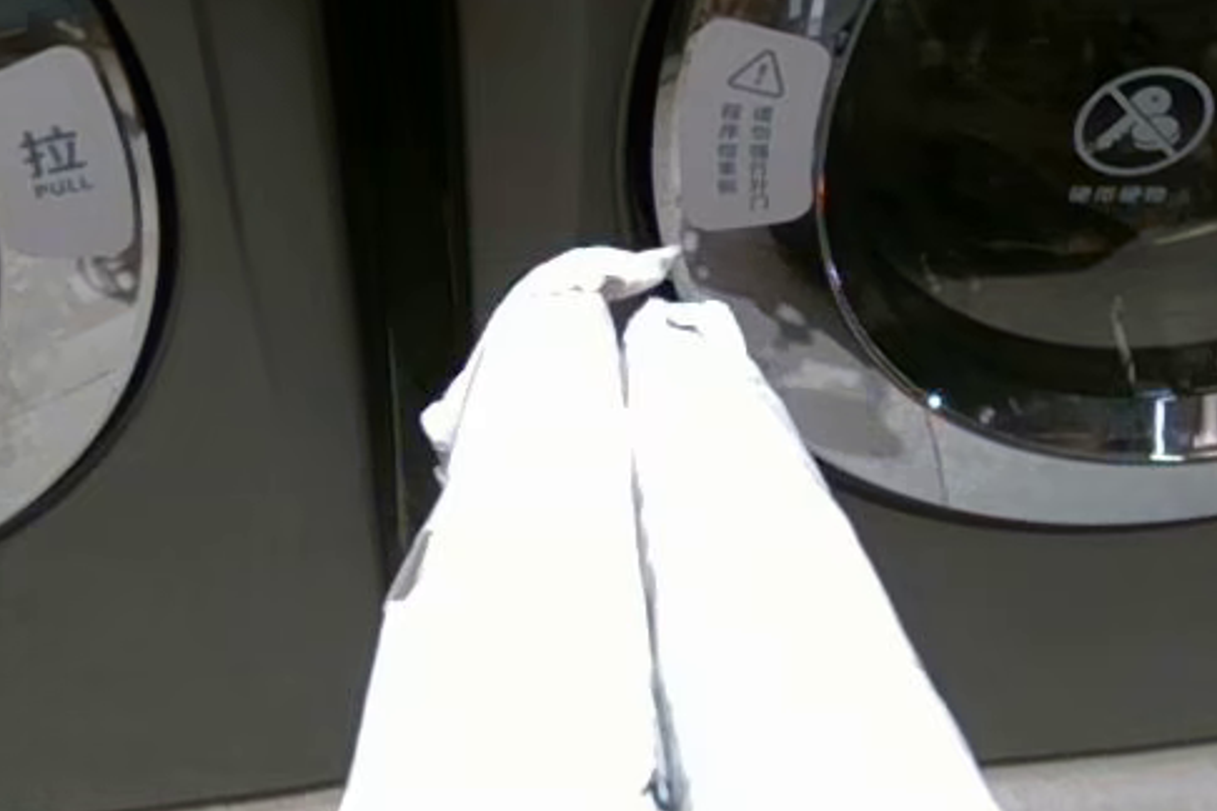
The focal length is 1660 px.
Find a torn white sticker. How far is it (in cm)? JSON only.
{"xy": [759, 73], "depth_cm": 60.9}
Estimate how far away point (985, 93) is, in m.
0.63
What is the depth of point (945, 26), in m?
0.60
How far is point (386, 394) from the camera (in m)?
0.81
